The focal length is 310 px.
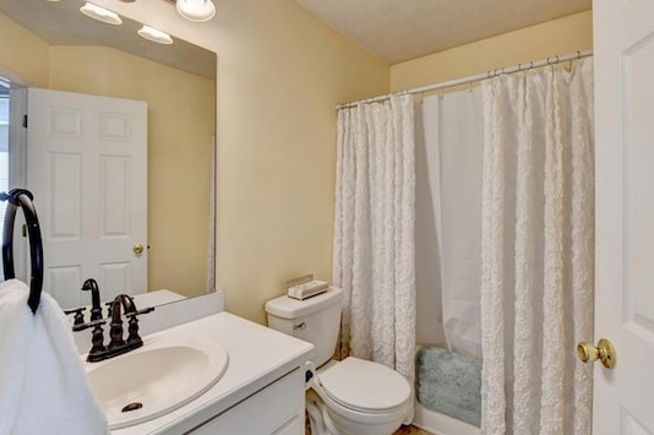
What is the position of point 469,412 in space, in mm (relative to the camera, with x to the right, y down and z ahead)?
(735, 991, 1569)

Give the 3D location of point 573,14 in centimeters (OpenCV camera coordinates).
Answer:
(144, -118, 166)

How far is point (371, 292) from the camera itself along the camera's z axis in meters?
1.88

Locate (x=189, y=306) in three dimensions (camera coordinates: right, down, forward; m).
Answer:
(-0.54, 0.35, 1.29)

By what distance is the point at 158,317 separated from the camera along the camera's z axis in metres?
1.21

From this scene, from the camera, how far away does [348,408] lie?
1.29 m

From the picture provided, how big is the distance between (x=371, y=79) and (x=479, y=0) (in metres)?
0.85

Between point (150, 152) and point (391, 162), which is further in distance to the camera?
point (391, 162)

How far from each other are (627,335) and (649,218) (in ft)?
0.84

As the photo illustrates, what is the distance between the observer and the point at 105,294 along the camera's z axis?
1118 mm

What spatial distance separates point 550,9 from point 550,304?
163cm

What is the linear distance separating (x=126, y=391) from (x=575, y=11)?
272cm

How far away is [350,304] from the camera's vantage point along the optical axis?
1.92 meters

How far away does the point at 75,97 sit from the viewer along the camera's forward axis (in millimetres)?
1033

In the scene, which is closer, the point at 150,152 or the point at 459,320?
the point at 150,152

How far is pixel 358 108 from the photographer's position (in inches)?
72.8

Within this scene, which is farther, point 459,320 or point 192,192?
point 459,320

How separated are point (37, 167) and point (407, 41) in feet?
6.76

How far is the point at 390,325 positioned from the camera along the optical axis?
1.74 meters

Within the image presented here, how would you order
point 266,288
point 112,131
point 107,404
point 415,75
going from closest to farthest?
point 107,404, point 112,131, point 266,288, point 415,75

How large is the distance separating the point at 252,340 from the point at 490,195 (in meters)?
1.17

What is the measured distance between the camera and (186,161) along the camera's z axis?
1310mm

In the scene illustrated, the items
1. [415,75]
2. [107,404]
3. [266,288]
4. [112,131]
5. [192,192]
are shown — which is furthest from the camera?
[415,75]
